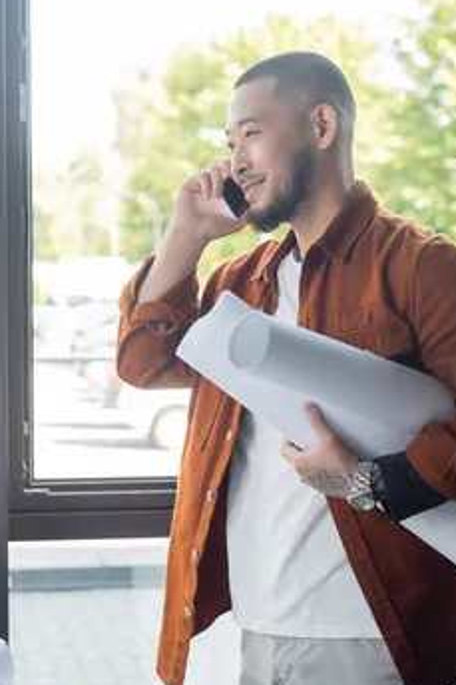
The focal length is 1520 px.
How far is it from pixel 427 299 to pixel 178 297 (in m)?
0.41

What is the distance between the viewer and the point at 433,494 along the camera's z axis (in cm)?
192

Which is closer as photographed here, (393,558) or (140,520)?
(393,558)

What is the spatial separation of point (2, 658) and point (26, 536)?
1030 mm

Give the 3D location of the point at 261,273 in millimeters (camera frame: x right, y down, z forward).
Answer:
(50, -102, 2261)

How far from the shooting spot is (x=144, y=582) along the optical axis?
288 cm

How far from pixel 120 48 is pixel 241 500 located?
41.4 inches

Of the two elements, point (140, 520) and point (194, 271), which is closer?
point (194, 271)

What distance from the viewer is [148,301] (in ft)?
7.36

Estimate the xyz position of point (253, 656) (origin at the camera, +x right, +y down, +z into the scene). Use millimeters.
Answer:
(36, 442, 2133)

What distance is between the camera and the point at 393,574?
6.78 feet

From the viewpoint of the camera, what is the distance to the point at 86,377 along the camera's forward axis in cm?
284

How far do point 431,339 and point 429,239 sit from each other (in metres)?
0.16

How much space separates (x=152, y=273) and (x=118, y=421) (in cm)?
67

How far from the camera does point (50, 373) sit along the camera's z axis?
111 inches

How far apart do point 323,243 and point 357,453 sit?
354 millimetres

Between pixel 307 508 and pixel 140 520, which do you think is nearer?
pixel 307 508

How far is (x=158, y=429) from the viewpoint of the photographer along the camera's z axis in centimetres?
290

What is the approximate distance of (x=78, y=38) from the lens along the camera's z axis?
2.80 meters

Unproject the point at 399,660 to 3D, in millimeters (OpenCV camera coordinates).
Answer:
(233, 432, 2052)

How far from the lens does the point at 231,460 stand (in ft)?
7.08
